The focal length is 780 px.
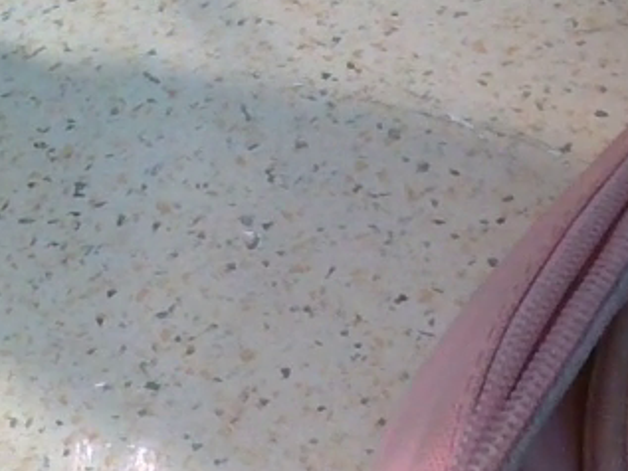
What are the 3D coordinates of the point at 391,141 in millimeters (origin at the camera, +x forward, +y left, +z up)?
(229, -23, 27)

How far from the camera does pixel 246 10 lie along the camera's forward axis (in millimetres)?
263

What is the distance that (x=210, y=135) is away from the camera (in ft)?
0.79

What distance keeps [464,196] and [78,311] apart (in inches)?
4.35

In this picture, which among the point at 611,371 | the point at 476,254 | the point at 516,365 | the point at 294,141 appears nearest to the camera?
the point at 516,365

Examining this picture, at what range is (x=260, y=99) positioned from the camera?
24.5cm

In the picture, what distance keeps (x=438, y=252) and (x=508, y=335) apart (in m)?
0.11

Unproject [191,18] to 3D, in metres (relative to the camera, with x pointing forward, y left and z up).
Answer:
(0.265, 0.038, 0.068)

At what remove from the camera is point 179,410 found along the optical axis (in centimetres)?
20.0

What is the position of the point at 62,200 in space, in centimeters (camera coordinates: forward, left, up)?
(23.9, 7.2, 0.9)

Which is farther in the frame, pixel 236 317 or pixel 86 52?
pixel 86 52

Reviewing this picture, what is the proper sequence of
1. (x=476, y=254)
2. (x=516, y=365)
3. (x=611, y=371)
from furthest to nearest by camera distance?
(x=476, y=254)
(x=611, y=371)
(x=516, y=365)

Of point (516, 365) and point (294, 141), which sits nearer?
point (516, 365)

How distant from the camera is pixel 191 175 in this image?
0.773 feet

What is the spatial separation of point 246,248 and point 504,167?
0.07 meters

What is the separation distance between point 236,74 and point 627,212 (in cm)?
16.0

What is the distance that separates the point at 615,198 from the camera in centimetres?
11.5

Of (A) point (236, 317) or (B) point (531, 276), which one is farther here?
(A) point (236, 317)

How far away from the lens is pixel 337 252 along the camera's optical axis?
8.44 inches

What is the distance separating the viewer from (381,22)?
0.25 m

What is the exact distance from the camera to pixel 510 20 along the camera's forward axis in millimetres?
243

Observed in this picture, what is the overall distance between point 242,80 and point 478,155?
77 millimetres

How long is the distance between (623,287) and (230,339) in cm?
12.1
